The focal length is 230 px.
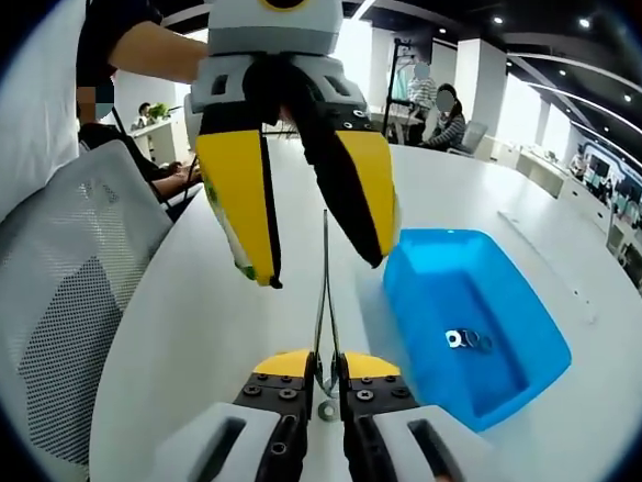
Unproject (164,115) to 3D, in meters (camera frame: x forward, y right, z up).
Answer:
(2.530, -2.379, 1.901)

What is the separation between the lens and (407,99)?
1.501 m

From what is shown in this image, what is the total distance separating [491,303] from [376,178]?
0.198 m

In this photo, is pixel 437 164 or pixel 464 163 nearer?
pixel 437 164

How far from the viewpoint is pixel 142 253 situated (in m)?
0.230

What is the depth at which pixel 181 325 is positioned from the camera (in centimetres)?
16.2

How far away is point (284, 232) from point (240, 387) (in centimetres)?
18.3

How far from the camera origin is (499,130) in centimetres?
305.5

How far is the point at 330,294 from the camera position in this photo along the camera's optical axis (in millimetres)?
200

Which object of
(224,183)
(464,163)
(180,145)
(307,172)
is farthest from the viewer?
(180,145)

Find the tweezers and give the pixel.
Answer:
[324,298]

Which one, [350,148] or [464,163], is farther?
[464,163]

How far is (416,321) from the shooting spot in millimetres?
143

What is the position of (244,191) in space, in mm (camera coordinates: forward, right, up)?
(64, -22, 14)

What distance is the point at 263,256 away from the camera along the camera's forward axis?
6.3 centimetres

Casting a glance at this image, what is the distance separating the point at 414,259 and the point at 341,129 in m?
0.157

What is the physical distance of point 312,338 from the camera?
16.5cm

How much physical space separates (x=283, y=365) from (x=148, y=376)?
0.431 ft
